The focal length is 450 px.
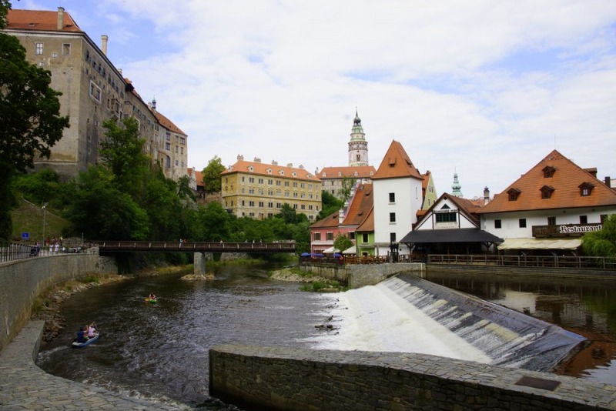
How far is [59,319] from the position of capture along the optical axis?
24312 mm

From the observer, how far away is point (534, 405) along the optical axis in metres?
7.21

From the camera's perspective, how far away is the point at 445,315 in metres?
18.4

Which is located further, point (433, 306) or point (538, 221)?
point (538, 221)

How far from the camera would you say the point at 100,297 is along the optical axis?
34.5 meters

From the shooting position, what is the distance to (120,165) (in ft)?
202

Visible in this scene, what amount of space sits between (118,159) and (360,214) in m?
33.1

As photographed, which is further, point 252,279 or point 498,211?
point 252,279

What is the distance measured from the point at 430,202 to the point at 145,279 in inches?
1340

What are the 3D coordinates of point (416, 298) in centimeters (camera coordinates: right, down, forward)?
(576, 494, 2409)

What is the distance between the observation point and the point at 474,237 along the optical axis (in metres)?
39.3

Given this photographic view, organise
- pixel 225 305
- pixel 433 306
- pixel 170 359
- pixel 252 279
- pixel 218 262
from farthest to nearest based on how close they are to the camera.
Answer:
pixel 218 262
pixel 252 279
pixel 225 305
pixel 433 306
pixel 170 359

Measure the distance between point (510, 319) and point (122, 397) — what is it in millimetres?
11880

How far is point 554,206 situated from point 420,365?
32327mm

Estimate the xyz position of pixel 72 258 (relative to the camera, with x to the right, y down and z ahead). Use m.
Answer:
(-21.52, 4.90, 41.44)

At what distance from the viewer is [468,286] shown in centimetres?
2673

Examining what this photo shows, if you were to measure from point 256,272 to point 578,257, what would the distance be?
1638 inches

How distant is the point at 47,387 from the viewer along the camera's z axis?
462 inches

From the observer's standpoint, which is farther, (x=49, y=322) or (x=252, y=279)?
(x=252, y=279)

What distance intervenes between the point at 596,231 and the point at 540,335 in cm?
2332

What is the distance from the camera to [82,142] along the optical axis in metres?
61.5

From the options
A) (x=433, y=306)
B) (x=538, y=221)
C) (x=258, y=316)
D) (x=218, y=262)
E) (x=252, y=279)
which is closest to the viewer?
(x=433, y=306)

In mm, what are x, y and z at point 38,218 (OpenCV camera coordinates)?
(-30140, 1423, 50719)
